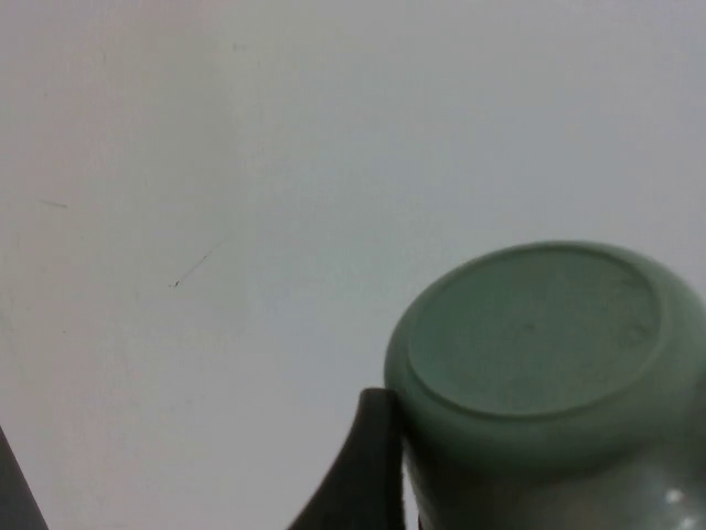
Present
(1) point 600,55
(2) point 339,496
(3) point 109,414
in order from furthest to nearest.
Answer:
1. (3) point 109,414
2. (1) point 600,55
3. (2) point 339,496

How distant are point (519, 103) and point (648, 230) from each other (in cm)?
8.4

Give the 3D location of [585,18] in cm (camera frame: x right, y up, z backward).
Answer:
(9.8, 10.8, -28.9)

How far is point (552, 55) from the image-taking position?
0.964 ft

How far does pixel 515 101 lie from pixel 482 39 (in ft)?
0.100

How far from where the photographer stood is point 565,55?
29.3 centimetres

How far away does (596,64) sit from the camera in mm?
293

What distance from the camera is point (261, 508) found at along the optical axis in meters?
0.386

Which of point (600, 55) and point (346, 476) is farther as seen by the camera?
point (600, 55)

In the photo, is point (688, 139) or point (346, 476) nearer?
point (346, 476)

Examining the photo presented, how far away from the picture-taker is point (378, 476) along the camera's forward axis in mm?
85

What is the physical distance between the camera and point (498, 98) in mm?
301

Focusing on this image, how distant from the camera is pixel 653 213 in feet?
1.015

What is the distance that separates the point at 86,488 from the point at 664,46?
0.379 m

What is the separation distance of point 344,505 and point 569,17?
0.880 ft

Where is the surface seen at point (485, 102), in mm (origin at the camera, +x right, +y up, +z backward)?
(58, 76, -302)

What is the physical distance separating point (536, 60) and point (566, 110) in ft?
0.085

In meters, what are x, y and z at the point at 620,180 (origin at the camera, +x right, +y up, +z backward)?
(0.120, 0.041, -0.306)

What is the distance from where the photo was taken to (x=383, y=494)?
0.081 m

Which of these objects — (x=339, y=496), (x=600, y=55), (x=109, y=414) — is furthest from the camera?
(x=109, y=414)

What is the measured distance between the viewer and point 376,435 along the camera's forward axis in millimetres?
94

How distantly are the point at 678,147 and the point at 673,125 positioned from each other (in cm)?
1.0

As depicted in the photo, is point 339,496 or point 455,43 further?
point 455,43
